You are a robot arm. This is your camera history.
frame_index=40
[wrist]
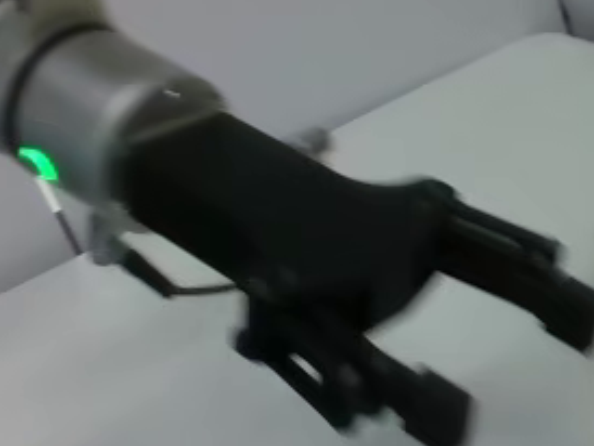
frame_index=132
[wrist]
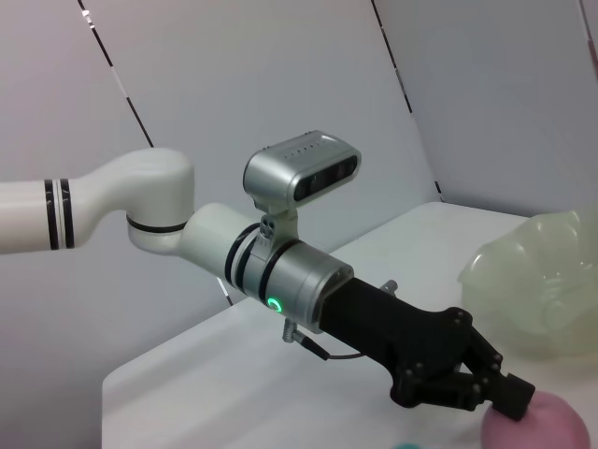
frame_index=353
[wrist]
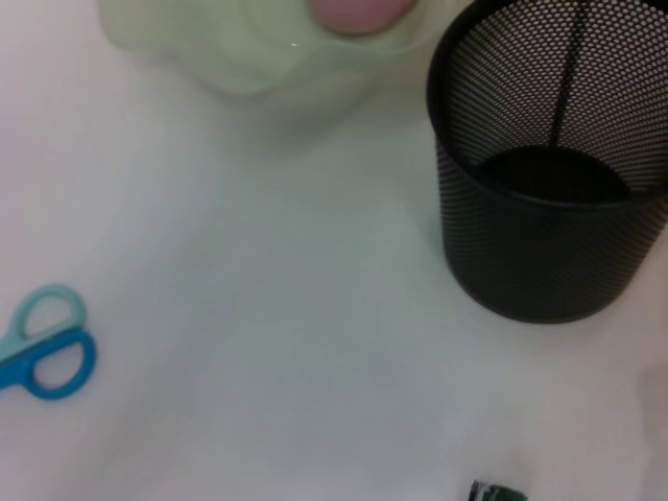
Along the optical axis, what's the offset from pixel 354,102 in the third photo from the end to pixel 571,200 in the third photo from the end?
Approximately -22.3 cm.
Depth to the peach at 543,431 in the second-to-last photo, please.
Close to 35.0 cm.
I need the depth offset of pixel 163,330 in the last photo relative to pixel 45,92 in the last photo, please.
-7.3 cm, approximately.
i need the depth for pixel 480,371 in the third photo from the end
Estimated at 62.0 cm.
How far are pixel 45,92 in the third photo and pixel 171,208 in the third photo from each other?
I get 11.7 cm.
